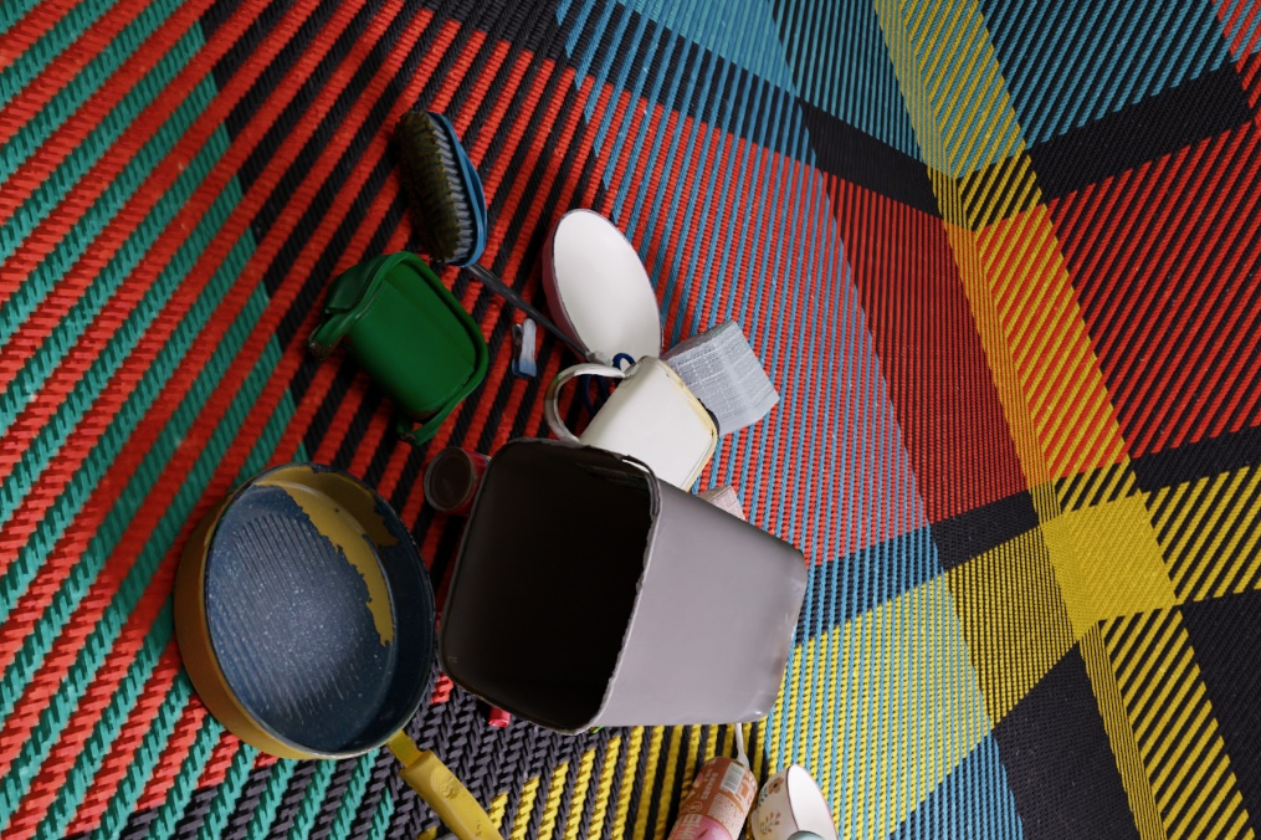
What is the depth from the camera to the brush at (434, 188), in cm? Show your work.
Edges: (420, 110), (464, 267)
Real span across the view ≈ 14.6 cm
Apparent span = √((464 − 420)² + (267 − 110)²) = 163 px
Focal length ≈ 1140 px
Depth = focal length × real span / apparent span = 1140 × 14.6 / 163 = 102.1 cm
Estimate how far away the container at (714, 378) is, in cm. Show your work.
Edges: (697, 335), (749, 425)
Real span across the view ≈ 12.0 cm
Apparent span = √((749 − 697)² + (425 − 335)²) = 104 px
Depth = focal length × real span / apparent span = 1140 × 12.0 / 104 = 131.5 cm
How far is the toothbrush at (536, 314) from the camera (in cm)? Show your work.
Edges: (471, 265), (594, 362)
Real span across the view ≈ 14.6 cm
Apparent span = √((594 − 471)² + (362 − 265)²) = 157 px
Depth = focal length × real span / apparent span = 1140 × 14.6 / 157 = 106.0 cm
